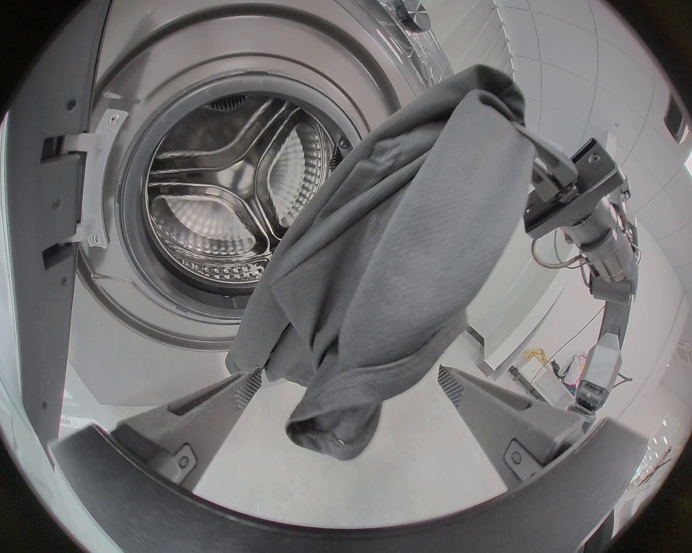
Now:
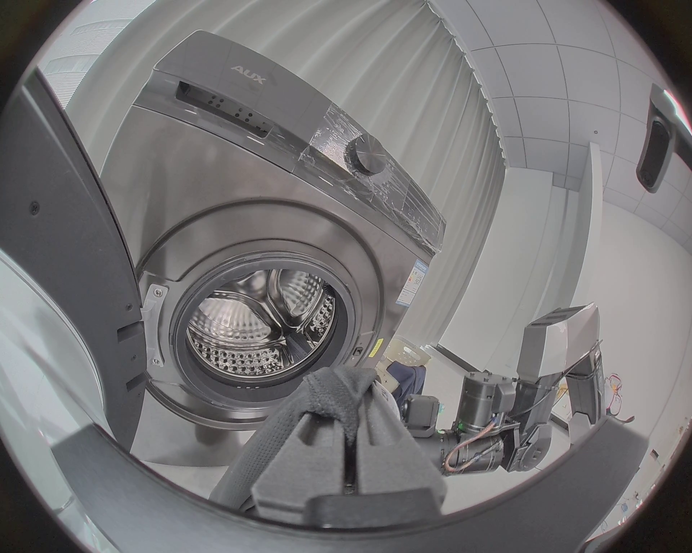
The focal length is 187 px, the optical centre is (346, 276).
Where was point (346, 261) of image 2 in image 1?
[370, 120]
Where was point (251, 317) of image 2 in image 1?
[233, 227]
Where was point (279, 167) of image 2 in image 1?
out of view
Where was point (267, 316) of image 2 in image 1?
[253, 222]
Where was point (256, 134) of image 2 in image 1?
out of view
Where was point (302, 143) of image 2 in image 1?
out of view
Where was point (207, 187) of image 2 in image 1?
out of view
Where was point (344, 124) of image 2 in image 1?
out of view
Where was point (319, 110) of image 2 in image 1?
out of view
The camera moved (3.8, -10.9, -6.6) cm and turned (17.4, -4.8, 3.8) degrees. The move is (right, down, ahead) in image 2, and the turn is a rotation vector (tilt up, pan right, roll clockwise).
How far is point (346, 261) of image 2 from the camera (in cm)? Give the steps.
In image 1: (370, 120)
Lens distortion: too large to triangulate
Depth by eye ≈ 30.6 cm
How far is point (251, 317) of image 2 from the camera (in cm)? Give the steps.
In image 1: (233, 227)
Lens distortion: too large to triangulate
Depth by eye ≈ 53.7 cm
